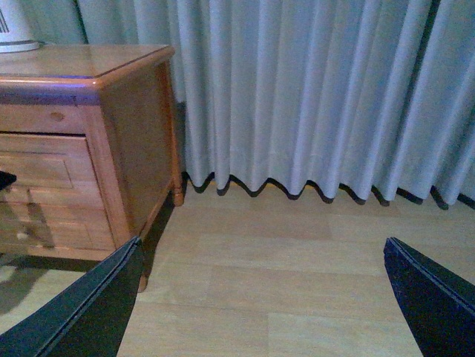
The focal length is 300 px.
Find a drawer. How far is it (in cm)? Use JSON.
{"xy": [35, 114], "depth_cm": 48.0}
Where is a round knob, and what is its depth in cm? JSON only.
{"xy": [55, 115], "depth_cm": 47.8}
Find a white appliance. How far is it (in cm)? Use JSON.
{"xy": [15, 33], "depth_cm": 66.4}
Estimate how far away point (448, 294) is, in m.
0.07
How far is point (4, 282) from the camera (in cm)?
73.0
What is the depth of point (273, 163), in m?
1.04
